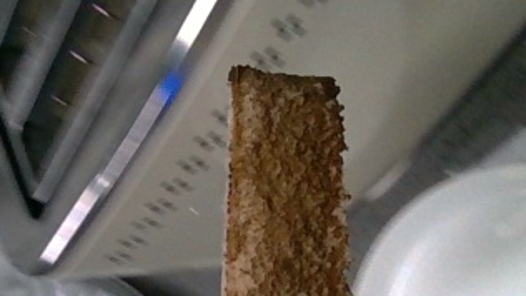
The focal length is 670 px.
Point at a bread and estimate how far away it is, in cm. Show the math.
Location: (283, 293)
Edges: (224, 263), (347, 269)
Size in the image = √((347 − 224)² + (269 − 263)²) = 123 px
Actual size ≈ 1.6 cm
Distance = focal length × actual size / size in the image = 670 × 1.6 / 123 = 8.7 cm
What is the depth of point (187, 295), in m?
0.509
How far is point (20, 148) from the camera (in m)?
0.309
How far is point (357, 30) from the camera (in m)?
0.237
